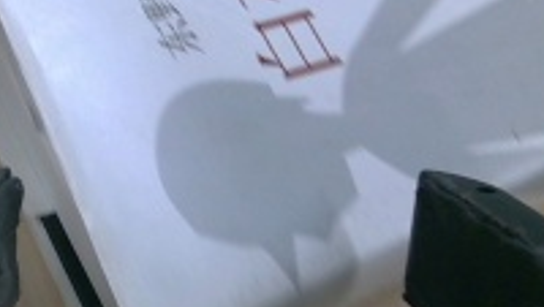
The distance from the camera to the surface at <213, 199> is 11.5 cm.
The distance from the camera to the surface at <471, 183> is 9.3 cm.
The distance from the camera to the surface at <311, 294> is 11.6 cm.
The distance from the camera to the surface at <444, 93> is 14.1 cm.
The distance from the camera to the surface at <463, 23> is 16.1 cm.
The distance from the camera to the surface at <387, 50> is 14.2 cm.
